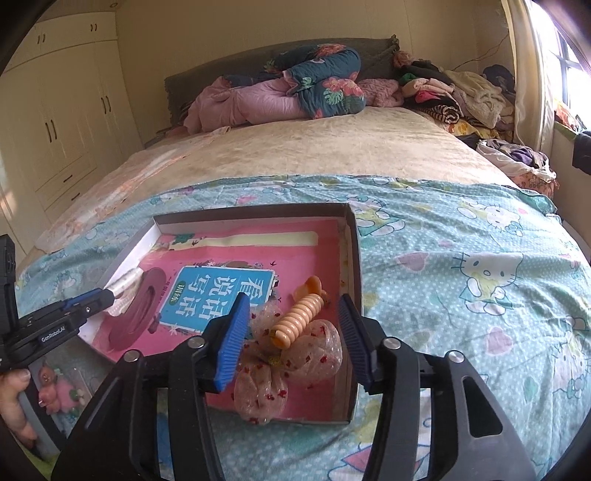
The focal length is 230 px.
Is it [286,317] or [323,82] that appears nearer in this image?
[286,317]

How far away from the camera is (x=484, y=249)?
0.21 m

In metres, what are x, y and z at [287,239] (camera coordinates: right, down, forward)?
(-0.007, -0.004, 0.278)

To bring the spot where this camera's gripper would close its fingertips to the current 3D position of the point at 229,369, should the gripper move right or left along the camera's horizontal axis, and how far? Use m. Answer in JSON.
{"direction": "left", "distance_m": 0.025}

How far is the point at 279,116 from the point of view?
3.311 ft

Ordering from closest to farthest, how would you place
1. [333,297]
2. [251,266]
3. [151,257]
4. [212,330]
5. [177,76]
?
1. [212,330]
2. [333,297]
3. [251,266]
4. [151,257]
5. [177,76]

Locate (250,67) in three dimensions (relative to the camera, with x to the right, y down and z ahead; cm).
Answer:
(-36.8, -149.1, 148.3)

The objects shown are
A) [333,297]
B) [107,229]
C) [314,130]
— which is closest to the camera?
[333,297]

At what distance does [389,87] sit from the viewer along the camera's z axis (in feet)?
3.79

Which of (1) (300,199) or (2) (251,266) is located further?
(1) (300,199)

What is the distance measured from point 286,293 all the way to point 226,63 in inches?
84.75

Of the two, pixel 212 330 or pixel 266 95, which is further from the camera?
pixel 266 95

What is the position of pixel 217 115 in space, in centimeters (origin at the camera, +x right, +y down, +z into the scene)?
(-43.7, -73.0, 111.3)

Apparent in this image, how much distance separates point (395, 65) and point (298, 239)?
1.90 meters

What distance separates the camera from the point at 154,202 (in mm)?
436

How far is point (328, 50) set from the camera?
3.093ft

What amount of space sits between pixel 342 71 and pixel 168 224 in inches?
46.40

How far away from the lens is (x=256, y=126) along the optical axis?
101.5 centimetres

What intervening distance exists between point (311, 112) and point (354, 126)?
313 millimetres

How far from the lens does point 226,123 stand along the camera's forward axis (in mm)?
1098

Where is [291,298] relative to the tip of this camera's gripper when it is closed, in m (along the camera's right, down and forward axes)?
(-0.002, 0.016, 0.080)

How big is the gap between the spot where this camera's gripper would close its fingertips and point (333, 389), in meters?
0.07

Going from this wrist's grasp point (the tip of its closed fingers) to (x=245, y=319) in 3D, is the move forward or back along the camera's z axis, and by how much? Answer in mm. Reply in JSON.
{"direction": "back", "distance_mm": 21}

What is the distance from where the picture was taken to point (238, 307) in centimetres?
10.3

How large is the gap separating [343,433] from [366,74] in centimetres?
199.8

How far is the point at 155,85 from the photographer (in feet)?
5.68

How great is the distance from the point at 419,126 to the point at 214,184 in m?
0.80
